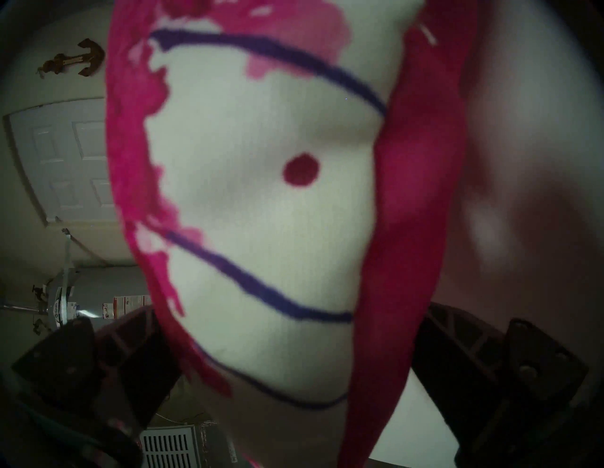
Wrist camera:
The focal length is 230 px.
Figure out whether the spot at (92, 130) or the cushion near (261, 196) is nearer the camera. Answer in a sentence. From the camera's viewpoint, the closer of the cushion near (261, 196) and the spot at (92, 130) is the cushion near (261, 196).
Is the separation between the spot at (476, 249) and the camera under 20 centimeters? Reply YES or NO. YES
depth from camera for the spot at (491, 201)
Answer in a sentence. From the viewpoint of this photo, the spot at (491, 201) is 11.3 centimeters away.
